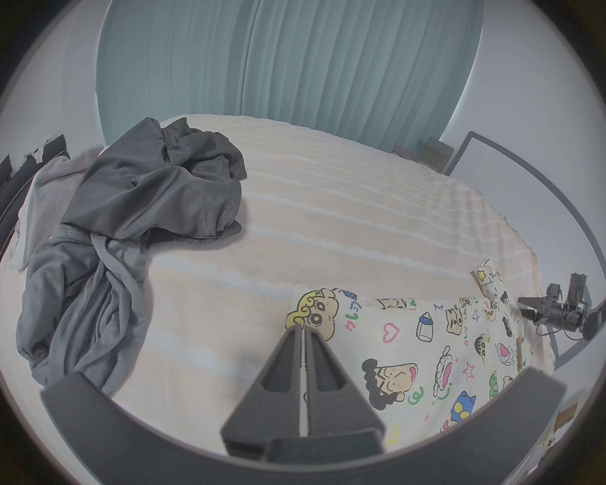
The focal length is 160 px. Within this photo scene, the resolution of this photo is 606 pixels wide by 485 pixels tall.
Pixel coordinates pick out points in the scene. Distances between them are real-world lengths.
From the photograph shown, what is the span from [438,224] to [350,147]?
0.541 meters

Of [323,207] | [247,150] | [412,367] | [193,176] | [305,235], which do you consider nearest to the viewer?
[412,367]

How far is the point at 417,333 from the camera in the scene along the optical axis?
5.21 inches

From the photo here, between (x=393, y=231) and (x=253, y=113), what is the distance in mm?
1329

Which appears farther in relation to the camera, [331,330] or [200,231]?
[200,231]

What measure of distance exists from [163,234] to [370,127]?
149.7cm

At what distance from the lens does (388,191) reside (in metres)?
0.409

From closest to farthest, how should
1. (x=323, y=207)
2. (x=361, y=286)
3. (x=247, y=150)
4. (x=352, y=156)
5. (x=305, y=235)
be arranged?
(x=361, y=286) < (x=305, y=235) < (x=323, y=207) < (x=247, y=150) < (x=352, y=156)

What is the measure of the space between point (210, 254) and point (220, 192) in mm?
69

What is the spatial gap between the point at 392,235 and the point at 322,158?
332 millimetres

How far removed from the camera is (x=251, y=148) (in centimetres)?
41.3

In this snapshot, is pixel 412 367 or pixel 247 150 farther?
pixel 247 150

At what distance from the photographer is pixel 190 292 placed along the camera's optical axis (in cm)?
13.4

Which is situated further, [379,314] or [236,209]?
[236,209]

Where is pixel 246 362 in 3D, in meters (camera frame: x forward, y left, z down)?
(0.108, 0.044, 0.095)

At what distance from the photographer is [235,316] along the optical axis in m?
0.132

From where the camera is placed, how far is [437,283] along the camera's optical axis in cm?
21.0

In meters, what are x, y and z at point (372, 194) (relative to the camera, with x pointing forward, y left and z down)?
(0.366, -0.168, -0.116)

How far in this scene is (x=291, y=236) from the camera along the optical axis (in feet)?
0.701

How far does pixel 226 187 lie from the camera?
0.164 m

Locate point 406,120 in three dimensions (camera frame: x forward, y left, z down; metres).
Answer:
(1.025, -0.880, -1.024)

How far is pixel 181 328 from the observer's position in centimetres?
11.1

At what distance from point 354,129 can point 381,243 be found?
1.294 meters
